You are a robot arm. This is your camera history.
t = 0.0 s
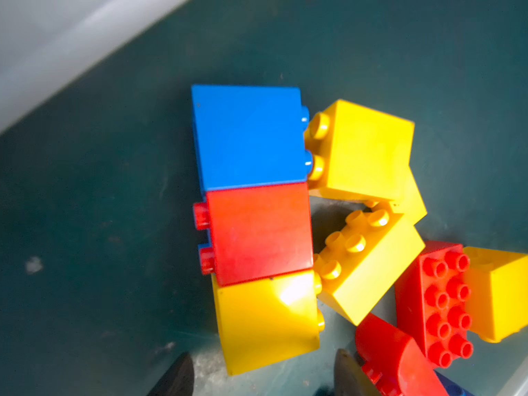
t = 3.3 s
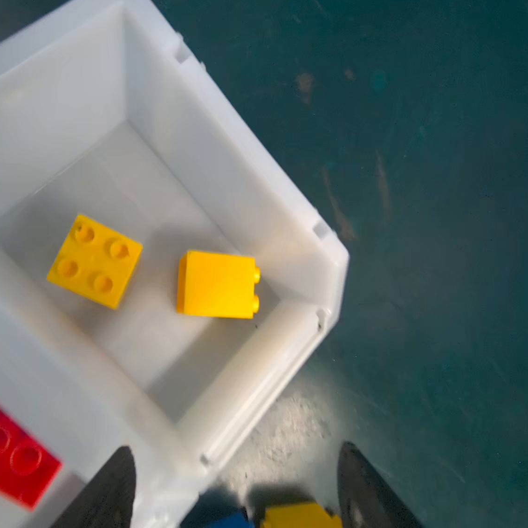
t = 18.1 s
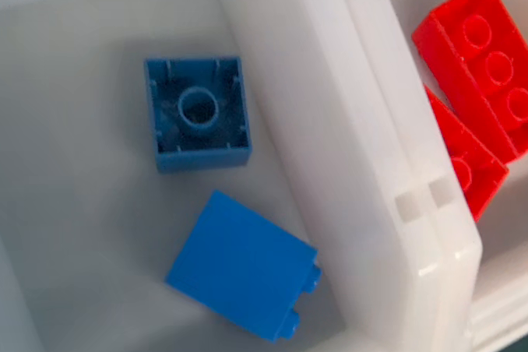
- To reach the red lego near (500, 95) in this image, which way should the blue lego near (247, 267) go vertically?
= up
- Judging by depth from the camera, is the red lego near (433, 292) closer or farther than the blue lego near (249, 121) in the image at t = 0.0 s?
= farther
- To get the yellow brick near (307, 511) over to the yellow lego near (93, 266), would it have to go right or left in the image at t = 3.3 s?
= left
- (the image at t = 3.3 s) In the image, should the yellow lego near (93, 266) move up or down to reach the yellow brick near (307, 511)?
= down
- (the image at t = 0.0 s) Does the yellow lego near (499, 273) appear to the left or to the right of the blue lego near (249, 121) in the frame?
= right
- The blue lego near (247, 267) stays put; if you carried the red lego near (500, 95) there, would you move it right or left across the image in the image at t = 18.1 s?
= left
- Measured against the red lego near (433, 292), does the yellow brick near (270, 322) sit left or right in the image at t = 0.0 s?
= left
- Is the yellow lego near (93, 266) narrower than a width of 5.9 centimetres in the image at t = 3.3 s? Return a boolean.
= true
